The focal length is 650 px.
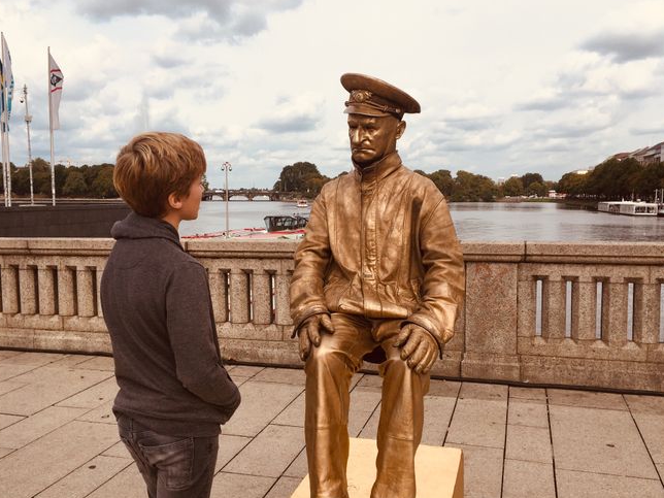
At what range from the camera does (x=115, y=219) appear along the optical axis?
3105cm

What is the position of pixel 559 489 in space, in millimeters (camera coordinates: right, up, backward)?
(1456, -1539, -4149)

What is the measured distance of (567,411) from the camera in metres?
5.58

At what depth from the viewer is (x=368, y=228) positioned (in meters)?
3.38

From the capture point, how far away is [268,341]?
7.18m

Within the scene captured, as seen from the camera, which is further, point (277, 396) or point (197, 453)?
point (277, 396)

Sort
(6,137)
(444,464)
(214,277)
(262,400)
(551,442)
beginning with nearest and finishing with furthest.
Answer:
(444,464) → (551,442) → (262,400) → (214,277) → (6,137)

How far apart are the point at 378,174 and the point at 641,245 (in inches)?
145

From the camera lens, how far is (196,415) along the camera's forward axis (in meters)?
2.36

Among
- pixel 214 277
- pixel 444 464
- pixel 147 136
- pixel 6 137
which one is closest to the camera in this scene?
pixel 147 136

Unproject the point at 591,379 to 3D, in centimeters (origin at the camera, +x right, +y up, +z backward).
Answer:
(246, -124, -615)

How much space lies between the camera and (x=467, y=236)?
2213 inches

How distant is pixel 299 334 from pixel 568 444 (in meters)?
2.72

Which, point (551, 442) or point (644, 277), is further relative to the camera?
point (644, 277)

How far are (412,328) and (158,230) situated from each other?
1.30m

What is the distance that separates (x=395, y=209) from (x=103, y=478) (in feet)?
8.92

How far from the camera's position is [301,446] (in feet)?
16.0

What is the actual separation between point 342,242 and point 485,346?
11.4 ft

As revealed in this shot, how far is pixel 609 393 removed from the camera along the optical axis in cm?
607

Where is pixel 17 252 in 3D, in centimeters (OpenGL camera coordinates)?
(-375, -4, -783)

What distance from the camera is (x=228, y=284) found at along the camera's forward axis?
754cm

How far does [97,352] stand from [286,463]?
3.97 m
